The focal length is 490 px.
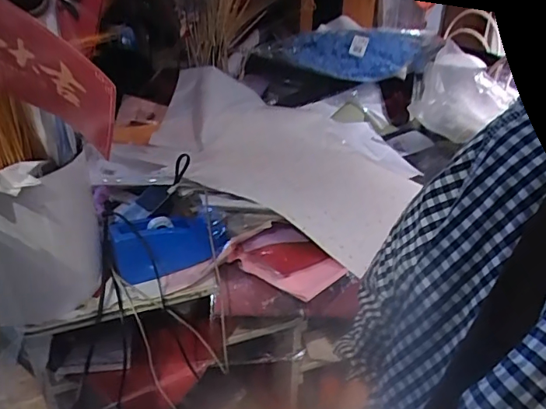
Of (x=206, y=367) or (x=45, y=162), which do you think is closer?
(x=45, y=162)

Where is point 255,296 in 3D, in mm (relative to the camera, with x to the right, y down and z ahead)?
(-32, 170, 899)

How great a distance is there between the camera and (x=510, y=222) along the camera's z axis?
0.245 meters

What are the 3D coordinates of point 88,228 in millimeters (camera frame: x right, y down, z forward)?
(-335, 44, 882)

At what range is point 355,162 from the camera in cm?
124.1

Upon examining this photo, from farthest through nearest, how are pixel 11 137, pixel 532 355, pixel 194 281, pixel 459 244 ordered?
pixel 194 281 → pixel 11 137 → pixel 459 244 → pixel 532 355

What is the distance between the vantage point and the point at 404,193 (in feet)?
3.643

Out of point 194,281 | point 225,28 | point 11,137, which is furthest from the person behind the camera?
point 225,28

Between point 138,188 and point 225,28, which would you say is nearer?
point 138,188

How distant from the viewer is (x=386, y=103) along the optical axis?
1.409 metres

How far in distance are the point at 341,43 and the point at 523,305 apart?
1.170 meters

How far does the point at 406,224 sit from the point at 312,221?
62.5 cm

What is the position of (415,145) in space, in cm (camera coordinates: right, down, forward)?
(39.0, -16.0, 132.9)

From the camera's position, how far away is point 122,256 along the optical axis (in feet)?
2.850

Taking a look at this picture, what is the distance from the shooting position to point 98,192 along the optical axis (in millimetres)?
992

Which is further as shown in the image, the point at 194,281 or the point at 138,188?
the point at 138,188

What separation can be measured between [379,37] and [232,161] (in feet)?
1.827

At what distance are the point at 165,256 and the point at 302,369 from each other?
1.580ft

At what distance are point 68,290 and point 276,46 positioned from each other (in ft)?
2.791

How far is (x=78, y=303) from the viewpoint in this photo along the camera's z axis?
0.837 m

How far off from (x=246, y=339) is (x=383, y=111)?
0.764 meters

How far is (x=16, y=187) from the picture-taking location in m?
0.667

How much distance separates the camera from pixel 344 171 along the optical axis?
3.914 feet
